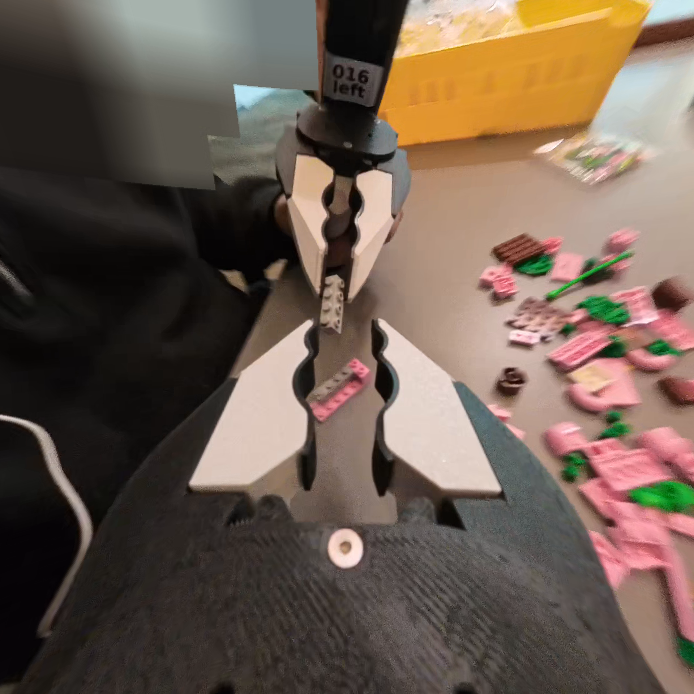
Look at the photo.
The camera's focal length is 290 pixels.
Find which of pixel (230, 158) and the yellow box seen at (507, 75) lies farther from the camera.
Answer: Pixel (230, 158), by depth.
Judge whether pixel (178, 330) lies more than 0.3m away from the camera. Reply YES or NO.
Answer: NO
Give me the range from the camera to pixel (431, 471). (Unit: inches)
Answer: Depth: 2.6in.
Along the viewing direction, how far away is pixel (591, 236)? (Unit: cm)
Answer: Roughly 26.2cm.
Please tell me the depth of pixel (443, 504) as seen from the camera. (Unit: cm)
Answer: Approximately 6.4cm.
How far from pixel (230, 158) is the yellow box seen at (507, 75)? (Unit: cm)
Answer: roughly 298.2cm
